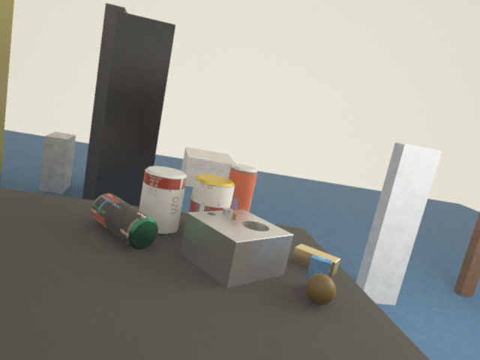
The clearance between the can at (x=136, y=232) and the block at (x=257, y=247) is 0.041 metres.
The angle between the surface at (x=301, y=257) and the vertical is 0 deg.
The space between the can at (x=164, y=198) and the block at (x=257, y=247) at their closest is 0.068 metres.
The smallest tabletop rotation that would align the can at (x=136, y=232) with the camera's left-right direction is 44 deg.
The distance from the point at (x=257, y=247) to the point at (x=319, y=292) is 0.106 metres.
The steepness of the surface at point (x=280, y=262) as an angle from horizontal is 90 deg.
